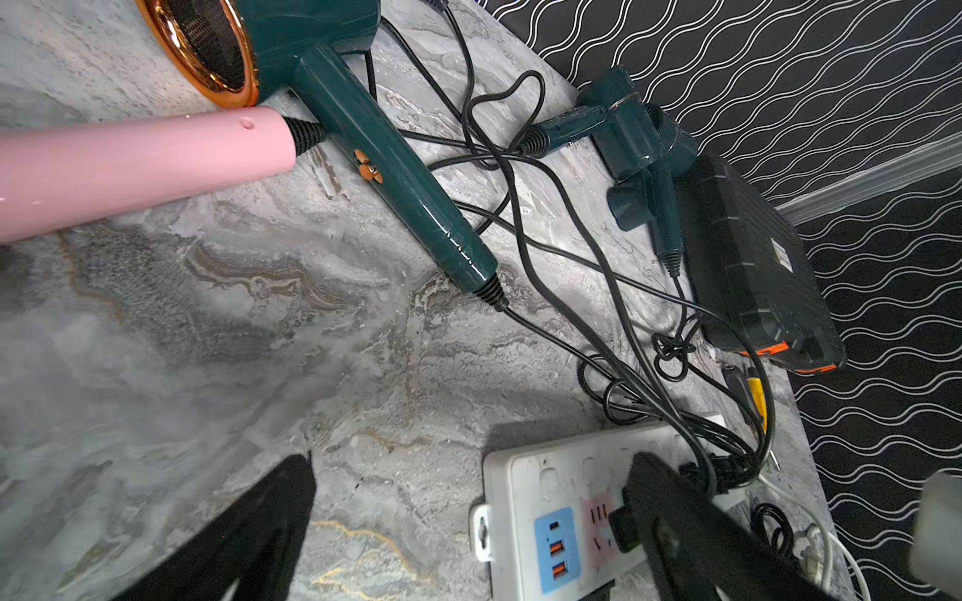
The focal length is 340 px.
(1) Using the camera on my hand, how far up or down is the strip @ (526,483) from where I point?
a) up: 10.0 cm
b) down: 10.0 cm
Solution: b
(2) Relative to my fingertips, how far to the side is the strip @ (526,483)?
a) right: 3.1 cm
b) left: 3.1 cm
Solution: a
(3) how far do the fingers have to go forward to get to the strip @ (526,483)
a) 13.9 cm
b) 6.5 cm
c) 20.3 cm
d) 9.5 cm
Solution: b
